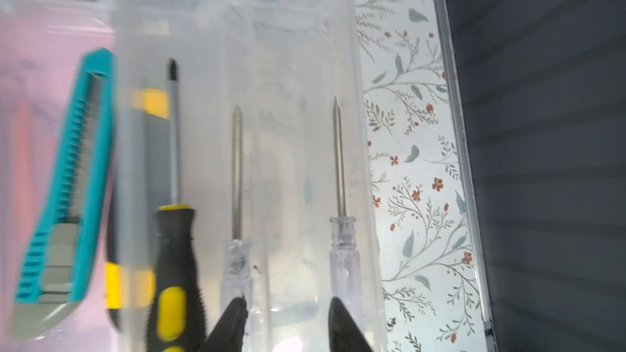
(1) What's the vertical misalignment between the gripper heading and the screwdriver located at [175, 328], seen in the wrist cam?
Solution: Down 0.5 inches
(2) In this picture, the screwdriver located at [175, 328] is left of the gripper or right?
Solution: Left
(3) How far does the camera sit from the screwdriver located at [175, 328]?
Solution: 4.0 inches
